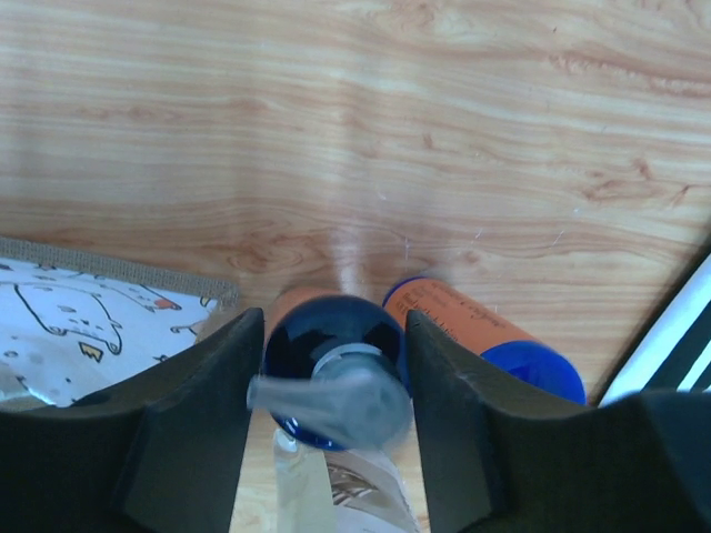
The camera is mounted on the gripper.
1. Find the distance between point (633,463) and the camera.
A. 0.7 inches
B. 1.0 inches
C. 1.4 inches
C
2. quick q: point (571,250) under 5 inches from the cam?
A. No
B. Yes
A
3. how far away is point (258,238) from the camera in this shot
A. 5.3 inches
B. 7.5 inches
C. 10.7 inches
C
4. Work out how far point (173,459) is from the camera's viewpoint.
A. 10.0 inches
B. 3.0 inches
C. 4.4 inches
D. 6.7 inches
B
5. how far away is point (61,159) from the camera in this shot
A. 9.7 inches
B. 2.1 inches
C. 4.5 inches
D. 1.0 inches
A
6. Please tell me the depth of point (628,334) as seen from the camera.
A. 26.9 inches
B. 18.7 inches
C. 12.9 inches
C
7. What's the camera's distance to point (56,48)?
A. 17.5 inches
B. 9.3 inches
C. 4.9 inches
B
